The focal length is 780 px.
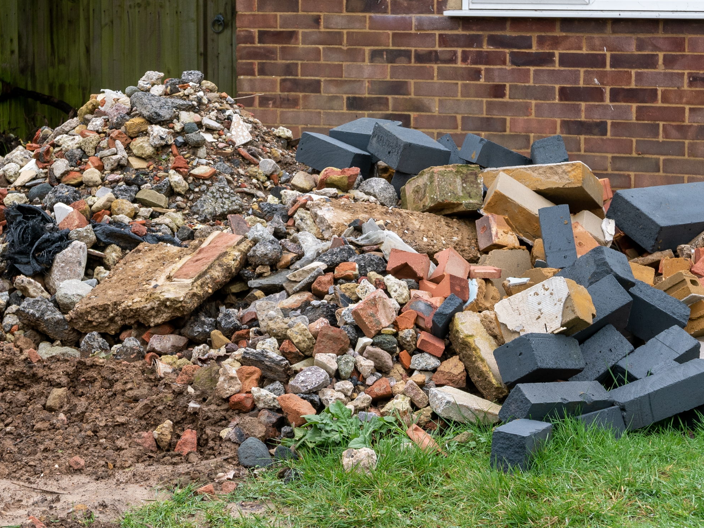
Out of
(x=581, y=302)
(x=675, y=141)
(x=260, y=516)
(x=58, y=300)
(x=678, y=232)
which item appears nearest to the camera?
(x=260, y=516)

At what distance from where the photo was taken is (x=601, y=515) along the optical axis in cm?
250

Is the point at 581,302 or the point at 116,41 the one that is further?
the point at 116,41

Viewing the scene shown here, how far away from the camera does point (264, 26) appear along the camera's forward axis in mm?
6306

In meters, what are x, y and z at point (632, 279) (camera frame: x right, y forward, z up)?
(1.30, 3.62, -0.07)

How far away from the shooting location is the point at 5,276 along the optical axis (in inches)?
167

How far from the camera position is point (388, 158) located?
5.22 metres

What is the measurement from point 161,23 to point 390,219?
4455mm

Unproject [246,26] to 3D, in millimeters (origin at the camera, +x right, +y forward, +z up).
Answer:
(-861, 6321, 1929)

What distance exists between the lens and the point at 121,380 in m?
3.54

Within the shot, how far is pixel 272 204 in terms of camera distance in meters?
4.83

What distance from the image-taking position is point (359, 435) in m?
3.03

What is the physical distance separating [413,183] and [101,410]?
242 cm

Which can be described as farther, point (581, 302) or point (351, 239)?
point (351, 239)

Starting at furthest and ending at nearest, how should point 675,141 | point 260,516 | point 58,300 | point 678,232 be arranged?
point 675,141 > point 678,232 > point 58,300 > point 260,516

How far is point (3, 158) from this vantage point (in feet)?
17.8

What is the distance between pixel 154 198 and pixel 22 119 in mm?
4547

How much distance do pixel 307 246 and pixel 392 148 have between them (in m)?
1.24

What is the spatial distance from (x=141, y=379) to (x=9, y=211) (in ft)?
5.14

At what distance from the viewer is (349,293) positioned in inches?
151

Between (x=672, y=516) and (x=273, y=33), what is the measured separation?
4953mm

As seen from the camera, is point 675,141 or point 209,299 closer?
point 209,299

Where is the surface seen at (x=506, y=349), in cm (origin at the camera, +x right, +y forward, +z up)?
(65, 327, -36)
